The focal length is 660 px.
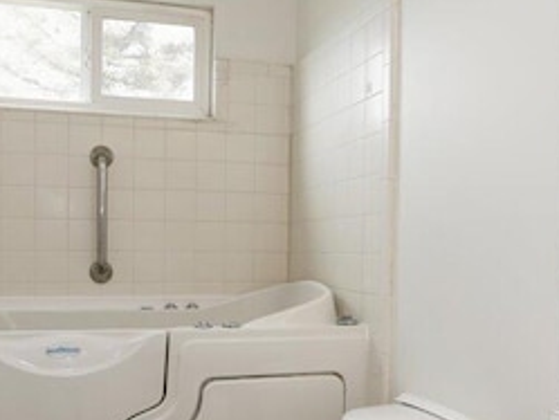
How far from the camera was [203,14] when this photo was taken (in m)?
3.00

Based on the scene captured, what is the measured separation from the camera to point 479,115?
1.56 metres

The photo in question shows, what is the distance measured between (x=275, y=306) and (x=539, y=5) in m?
1.60

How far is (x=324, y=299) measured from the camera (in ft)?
7.12

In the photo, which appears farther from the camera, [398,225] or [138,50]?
[138,50]

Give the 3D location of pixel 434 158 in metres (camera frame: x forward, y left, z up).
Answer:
(1.75, -0.40, 0.13)

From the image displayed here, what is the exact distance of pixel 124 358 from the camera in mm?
1802

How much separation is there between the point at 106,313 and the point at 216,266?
52 centimetres

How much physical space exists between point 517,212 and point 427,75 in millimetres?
549

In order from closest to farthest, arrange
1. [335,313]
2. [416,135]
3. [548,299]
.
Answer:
1. [548,299]
2. [416,135]
3. [335,313]

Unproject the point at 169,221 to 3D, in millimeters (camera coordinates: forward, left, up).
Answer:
(2830, 465, -58)

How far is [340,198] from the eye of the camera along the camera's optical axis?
7.72ft

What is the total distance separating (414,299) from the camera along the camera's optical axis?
1.82 metres

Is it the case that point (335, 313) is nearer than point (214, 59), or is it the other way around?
point (335, 313)

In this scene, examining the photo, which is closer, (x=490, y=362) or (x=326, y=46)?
(x=490, y=362)

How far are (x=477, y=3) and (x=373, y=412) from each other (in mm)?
1038

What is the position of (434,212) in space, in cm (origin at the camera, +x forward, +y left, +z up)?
(173, -40, -1)

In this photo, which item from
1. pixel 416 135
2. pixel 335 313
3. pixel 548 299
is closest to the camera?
pixel 548 299

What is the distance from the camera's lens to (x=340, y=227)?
2.35 meters

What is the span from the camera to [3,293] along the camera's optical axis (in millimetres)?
2626

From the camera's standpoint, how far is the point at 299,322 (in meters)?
2.06

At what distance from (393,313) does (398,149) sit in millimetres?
474

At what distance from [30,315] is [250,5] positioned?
159 cm
